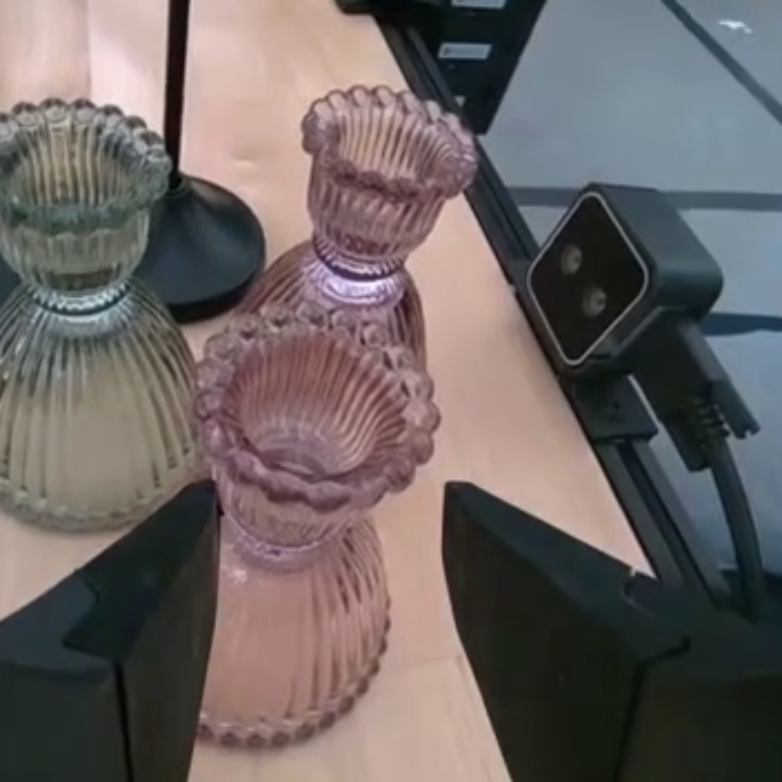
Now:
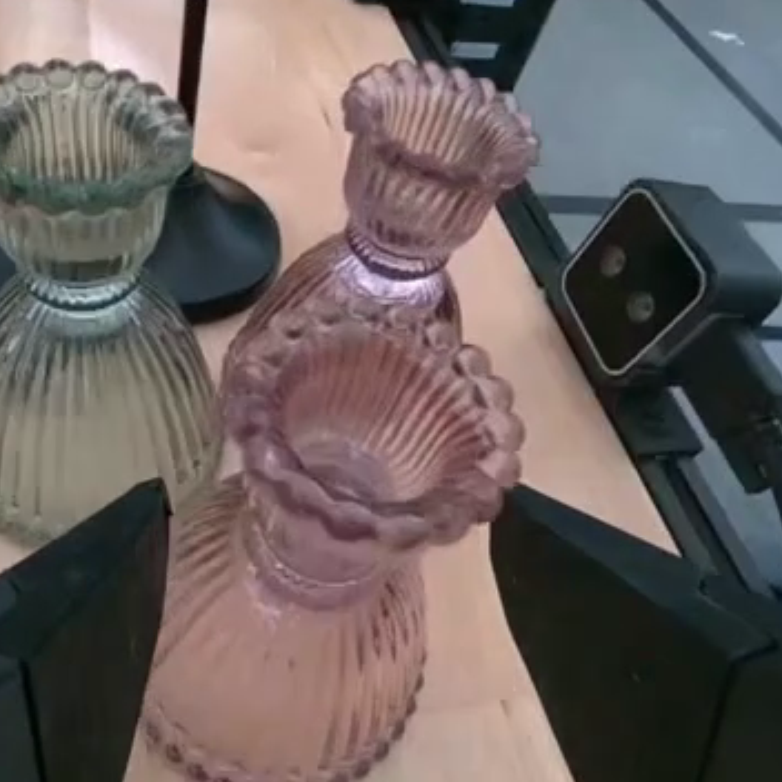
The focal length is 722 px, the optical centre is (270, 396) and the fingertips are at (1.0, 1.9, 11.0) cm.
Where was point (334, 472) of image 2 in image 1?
[288, 452]
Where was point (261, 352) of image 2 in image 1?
[218, 350]
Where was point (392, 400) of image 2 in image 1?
[338, 390]
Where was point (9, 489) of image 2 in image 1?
[18, 475]
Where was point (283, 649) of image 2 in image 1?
[248, 608]
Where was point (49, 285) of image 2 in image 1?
[49, 294]
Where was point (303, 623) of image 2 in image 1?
[266, 583]
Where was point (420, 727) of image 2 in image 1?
[383, 684]
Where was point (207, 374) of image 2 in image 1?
[193, 367]
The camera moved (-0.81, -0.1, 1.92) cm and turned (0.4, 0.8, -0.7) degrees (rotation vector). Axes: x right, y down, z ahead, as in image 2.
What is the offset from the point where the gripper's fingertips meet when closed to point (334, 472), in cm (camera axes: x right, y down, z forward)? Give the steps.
In image 1: (288, 452)
Lens distortion: small
Without the rotation = (288, 452) rotated by (-0.4, -0.8, 0.7) degrees = (277, 457)
Disparity in x = 277 - 334 = -57 px
Pixels from centre = 277 - 270 = 7 px
Depth = (focal length · move right - pixels from centre · move ahead) / disparity = (722 · (-0.81) - 7 · 1.92) / (-57) = (-584.82 - 13.44) / (-57) = -598.26 / (-57) = 10.5 cm
Right of the camera = (x - centre x) · depth / focal length = (334 - 270) · 10.5 / 722 = 0.9 cm
Down from the camera = (y - centre y) · depth / focal length = (472 - 396) · 10.5 / 722 = 1.1 cm
Offset = (right, down, depth) - fingertips = (0.9, 1.1, 10.5) - (1.0, 1.9, 11.0) = (-0.1, -0.8, -0.5) cm
Would closing now pinch that exact spot? yes
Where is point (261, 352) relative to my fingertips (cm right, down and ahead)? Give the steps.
In image 1: (218, 350)
Lens distortion: small
Without the rotation = (218, 350) rotated by (-0.4, -0.8, 0.7) degrees = (208, 354)
Disparity in x = 208 - 261 = -53 px
Pixels from centre = 208 - 270 = -62 px
Depth = (focal length · move right - pixels from centre · move ahead) / disparity = (722 · (-0.81) - (-62) · 1.92) / (-53) = (-584.82 - (-119.04)) / (-53) = -465.78 / (-53) = 8.8 cm
Right of the camera = (x - centre x) · depth / focal length = (261 - 270) · 8.8 / 722 = -0.1 cm
Down from the camera = (y - centre y) · depth / focal length = (352 - 396) · 8.8 / 722 = -0.5 cm
Offset = (right, down, depth) - fingertips = (-0.1, -0.5, 8.8) - (1.0, 1.9, 11.0) = (-1.1, -2.4, -2.2) cm
Would closing now pinch that exact spot? no
